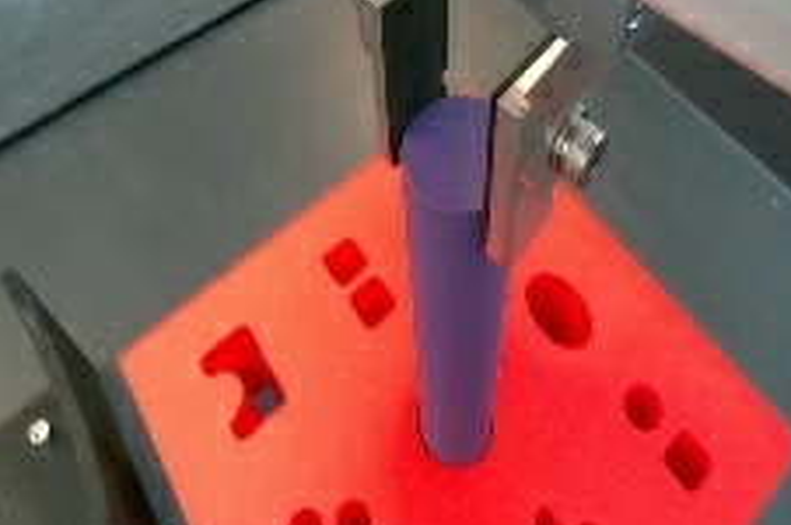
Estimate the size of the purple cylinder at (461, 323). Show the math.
True size ≈ 12.3 cm
Edge pixels: (445, 99), (471, 459)
Apparent size = √((471 − 445)² + (459 − 99)²) = 361 px
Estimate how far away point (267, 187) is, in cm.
37.4
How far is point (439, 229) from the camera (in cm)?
14.4
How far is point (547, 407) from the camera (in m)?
0.25
